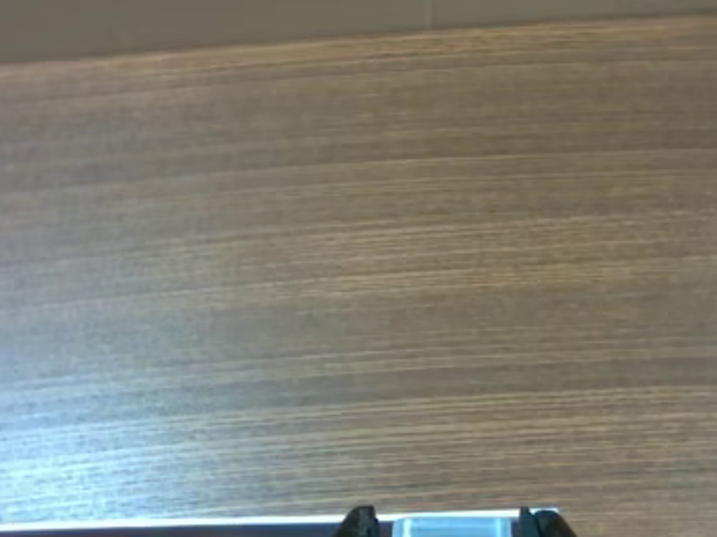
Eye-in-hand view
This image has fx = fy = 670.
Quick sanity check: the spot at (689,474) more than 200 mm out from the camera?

yes

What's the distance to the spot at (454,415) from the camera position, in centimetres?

29.4 cm

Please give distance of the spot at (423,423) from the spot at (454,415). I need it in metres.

0.014 m

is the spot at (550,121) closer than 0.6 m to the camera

yes

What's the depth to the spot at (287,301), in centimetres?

33.9 cm

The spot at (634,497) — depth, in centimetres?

26.1 cm

